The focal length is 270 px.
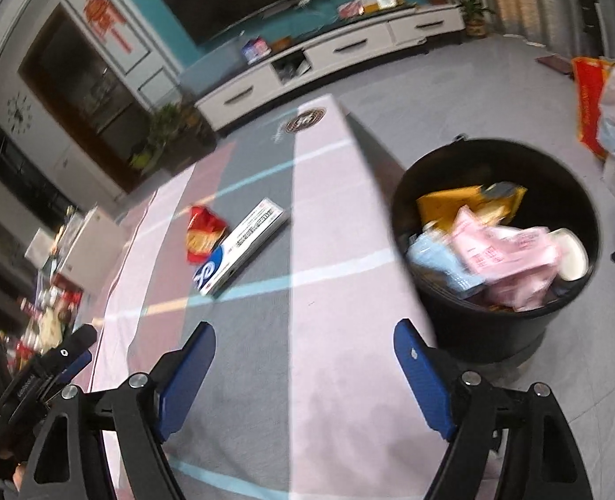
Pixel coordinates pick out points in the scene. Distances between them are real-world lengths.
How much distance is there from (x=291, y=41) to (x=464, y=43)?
4.329 feet

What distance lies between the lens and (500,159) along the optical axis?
0.254 meters

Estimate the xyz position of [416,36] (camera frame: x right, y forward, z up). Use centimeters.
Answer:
(75.3, 132.8, 147.3)

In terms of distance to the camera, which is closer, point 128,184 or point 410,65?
point 410,65

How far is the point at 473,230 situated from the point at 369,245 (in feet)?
0.355

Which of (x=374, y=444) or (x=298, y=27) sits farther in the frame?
(x=298, y=27)

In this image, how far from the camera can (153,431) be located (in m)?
0.056

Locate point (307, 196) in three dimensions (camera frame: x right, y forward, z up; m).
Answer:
(0.000, 0.338, 0.067)

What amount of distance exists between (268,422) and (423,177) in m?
0.290

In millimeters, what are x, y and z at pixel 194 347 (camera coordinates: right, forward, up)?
(-44, 95, -38)

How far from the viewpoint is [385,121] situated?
111.7 centimetres

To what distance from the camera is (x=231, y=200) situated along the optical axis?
0.419 m

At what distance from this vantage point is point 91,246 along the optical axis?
489mm

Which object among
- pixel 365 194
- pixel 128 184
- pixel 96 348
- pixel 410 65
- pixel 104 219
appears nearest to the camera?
pixel 365 194

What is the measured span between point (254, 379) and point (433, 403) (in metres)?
0.191

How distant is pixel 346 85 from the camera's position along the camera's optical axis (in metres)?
1.540

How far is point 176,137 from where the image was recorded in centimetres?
185.8

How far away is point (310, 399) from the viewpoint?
0.639ft

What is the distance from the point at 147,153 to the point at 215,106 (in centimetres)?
174.1

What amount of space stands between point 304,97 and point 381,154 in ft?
4.411

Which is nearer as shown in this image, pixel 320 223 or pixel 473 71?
pixel 320 223

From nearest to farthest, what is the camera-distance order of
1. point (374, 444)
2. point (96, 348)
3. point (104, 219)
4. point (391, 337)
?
1. point (374, 444)
2. point (391, 337)
3. point (96, 348)
4. point (104, 219)

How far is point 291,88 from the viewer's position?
163.9 cm
